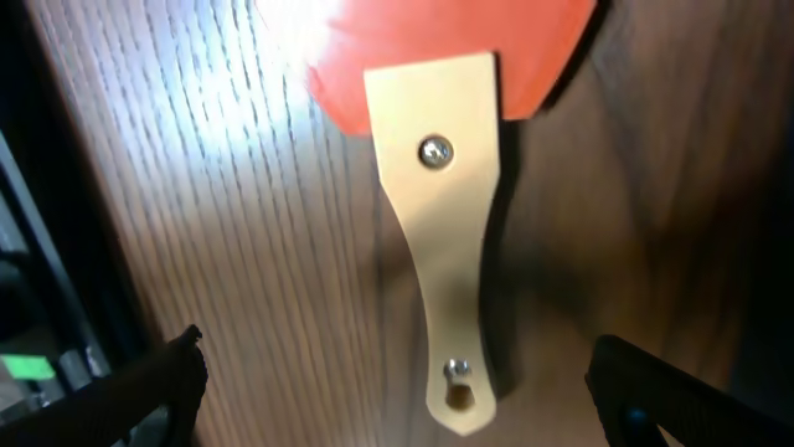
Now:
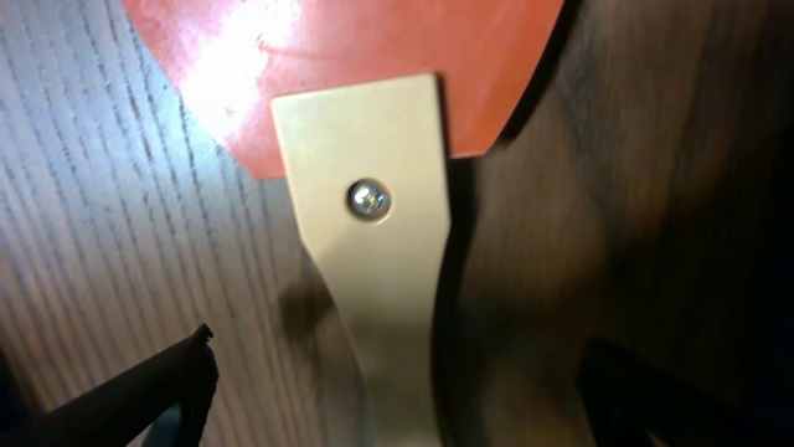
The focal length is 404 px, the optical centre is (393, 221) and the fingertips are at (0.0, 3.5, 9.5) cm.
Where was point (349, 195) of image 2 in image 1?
[420, 149]
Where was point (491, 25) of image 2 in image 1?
[539, 13]
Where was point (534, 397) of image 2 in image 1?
[560, 320]
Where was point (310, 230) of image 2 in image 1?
[388, 177]
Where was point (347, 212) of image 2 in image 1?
[419, 163]
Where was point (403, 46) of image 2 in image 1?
[467, 29]
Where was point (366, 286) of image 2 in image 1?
[430, 225]
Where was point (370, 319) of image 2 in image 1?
[429, 246]
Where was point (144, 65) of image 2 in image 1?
[256, 45]
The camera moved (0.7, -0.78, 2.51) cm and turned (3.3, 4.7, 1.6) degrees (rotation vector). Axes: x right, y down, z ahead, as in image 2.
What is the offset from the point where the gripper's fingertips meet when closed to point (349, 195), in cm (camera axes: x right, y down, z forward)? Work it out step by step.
Match in image 1: (420, 149)
Lens distortion: small
Corrected for the turn = (420, 149) rotated by (-3.3, -4.7, -1.6) degrees = (385, 173)
Shift in x = 385 - 349 = 36 px
Pixels from centre = 385 - 393 = -8 px
Depth = (focal length · move right - pixels from centre · move ahead) / shift = (404 · 0.7 - (-8) · 2.51) / 36 = (282.8 - (-20.08)) / 36 = 302.88 / 36 = 8.4 cm
Right of the camera = (x - centre x) · depth / focal length = (349 - 393) · 8.4 / 404 = -0.9 cm
Down from the camera = (y - centre y) · depth / focal length = (195 - 221) · 8.4 / 404 = -0.5 cm
From the fingertips = (right, down, depth) - fingertips = (-0.9, -0.5, 8.4) - (0.0, 3.5, 9.5) = (-0.9, -4.0, -1.1) cm
Is that point where the fingertips would close? no
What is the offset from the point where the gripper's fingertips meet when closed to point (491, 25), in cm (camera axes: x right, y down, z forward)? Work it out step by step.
Match in image 1: (539, 13)
Lens distortion: small
Corrected for the turn = (539, 13) rotated by (-3.3, -4.7, -1.6) degrees = (494, 43)
Shift in y = 43 - 25 = 18 px
Pixels from centre = 43 - 221 = -178 px
Depth = (focal length · move down - pixels from centre · move ahead) / shift = (404 · (-0.78) - (-178) · 2.51) / 18 = (-315.12 - (-446.78)) / 18 = 131.66 / 18 = 7.3 cm
Right of the camera = (x - centre x) · depth / focal length = (491 - 393) · 7.3 / 404 = 1.8 cm
Down from the camera = (y - centre y) · depth / focal length = (25 - 221) · 7.3 / 404 = -3.5 cm
From the fingertips = (right, down, depth) - fingertips = (1.8, -3.5, 7.3) - (0.0, 3.5, 9.5) = (1.8, -7.0, -2.2) cm
Is that point where the fingertips would close? no
